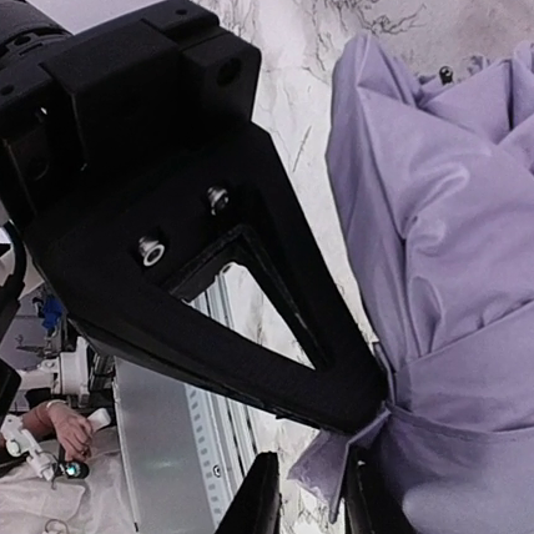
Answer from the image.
up/down in my cam frame to face the umbrella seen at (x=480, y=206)
Reply in plain English.
Answer:
Up.
Does the umbrella lie left or right of the jaws? Reply in plain English.
Answer:
Looks like right.
